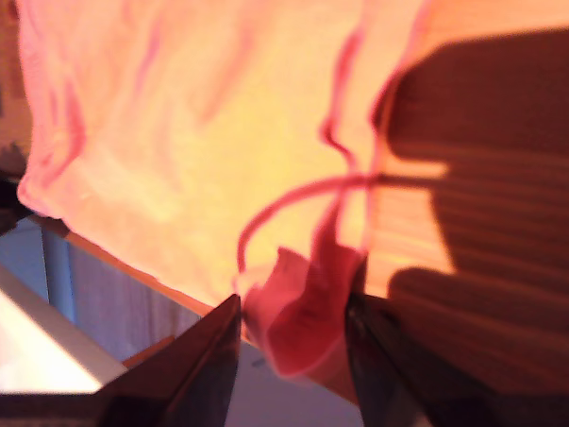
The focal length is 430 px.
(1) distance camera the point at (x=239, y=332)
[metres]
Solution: Approximately 0.122 m.
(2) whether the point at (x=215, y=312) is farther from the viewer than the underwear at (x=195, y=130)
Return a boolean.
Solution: False
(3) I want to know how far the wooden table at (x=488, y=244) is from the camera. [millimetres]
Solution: Approximately 107 mm.
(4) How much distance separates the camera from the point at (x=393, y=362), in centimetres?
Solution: Approximately 8.9 cm.
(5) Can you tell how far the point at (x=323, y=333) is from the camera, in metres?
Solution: Approximately 0.132 m.
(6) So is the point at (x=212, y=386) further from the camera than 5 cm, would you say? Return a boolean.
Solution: True
